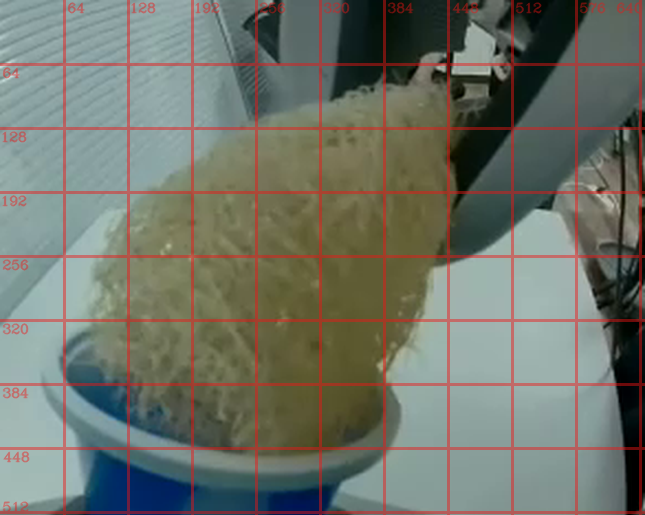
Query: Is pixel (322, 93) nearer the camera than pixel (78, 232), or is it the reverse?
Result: pixel (322, 93)
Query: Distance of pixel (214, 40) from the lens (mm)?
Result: approx. 874 mm
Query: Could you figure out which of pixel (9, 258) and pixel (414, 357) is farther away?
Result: pixel (9, 258)
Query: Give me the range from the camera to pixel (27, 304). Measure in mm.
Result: approx. 287 mm
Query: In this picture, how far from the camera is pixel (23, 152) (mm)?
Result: approx. 340 mm
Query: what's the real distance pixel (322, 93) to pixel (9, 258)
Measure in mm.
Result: approx. 480 mm
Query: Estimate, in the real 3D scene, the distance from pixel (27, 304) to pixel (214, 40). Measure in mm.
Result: approx. 903 mm
